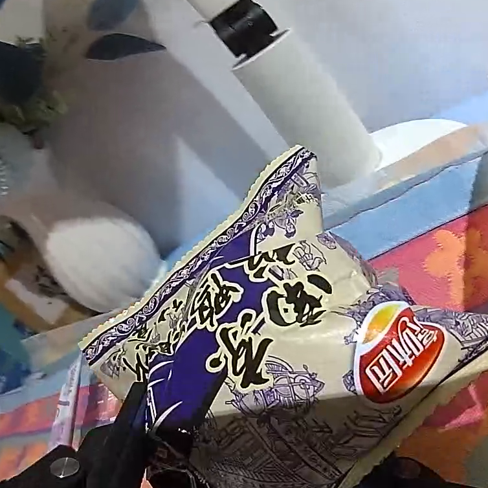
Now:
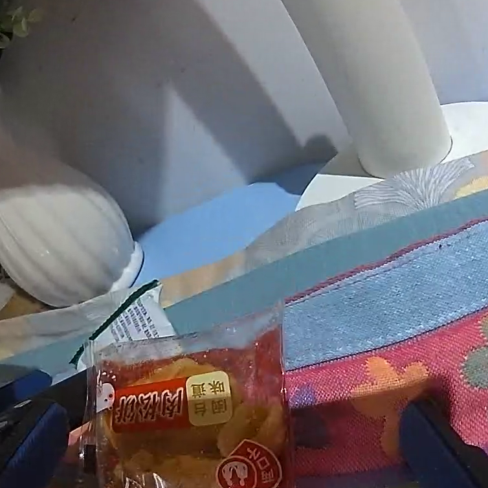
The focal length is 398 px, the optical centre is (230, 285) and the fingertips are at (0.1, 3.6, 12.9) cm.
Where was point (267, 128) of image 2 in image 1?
[252, 161]
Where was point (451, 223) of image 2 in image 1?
[346, 217]
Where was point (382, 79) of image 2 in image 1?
[309, 122]
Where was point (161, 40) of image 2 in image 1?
[165, 103]
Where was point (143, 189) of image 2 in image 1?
[165, 218]
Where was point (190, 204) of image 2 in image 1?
[203, 227]
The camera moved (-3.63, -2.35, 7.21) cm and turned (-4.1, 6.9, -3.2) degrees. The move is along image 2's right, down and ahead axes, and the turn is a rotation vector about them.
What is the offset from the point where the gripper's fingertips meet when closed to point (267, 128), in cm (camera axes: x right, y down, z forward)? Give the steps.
Match in image 1: (252, 161)
Lens distortion: small
Corrected for the turn = (252, 161) rotated by (4.1, -6.9, 3.2) degrees = (212, 129)
Shift in x = 212 - 267 = -55 px
Pixels from centre = 212 - 230 = -18 px
Depth = (focal length * move right - pixels from centre * move ahead) / shift = (398 * (-3.63) - (-18) * 7.21) / (-55) = (-1444.74 - (-129.78)) / (-55) = -1314.96 / (-55) = 23.9 cm
Right of the camera: about 2.4 cm
Down from the camera: about -10.0 cm
From the fingertips = (right, down, depth) - fingertips = (2.4, -10.0, 23.9) - (0.1, 3.6, 12.9) = (2.3, -13.6, 11.0) cm
Between the fingers? no
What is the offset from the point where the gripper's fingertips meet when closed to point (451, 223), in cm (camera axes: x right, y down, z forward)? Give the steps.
Match in image 1: (346, 217)
Lens distortion: too large to triangulate
Depth: about 11.7 cm
Right of the camera: about 7.4 cm
Down from the camera: about -2.1 cm
From the fingertips = (right, down, depth) - fingertips = (7.4, -2.1, 11.7) - (0.1, 3.6, 12.9) = (7.3, -5.7, -1.2) cm
Between the fingers? no
